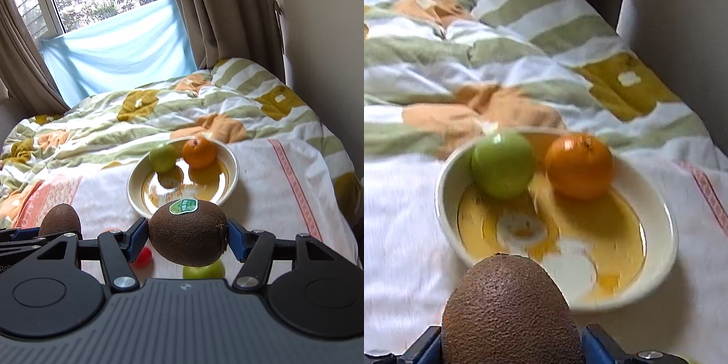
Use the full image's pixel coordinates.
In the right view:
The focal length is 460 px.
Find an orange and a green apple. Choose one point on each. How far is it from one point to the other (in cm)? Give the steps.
Orange: at (579, 166), depth ~ 38.0 cm
Green apple: at (502, 164), depth ~ 36.9 cm
Gap across the image ~ 6.4 cm
Depth gap = 38.0 - 36.9 = 1.1 cm
Straight-line distance = sqrt(gap across the image**2 + depth gap**2) = sqrt(6.4**2 + 1.1**2) = 6.5 cm
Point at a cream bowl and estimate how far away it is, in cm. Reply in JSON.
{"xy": [657, 236], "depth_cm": 37.7}
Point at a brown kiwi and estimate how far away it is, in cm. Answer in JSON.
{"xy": [514, 349], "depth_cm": 12.5}
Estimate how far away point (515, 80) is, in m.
0.852
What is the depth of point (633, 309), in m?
0.347
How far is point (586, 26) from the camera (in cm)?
103.8
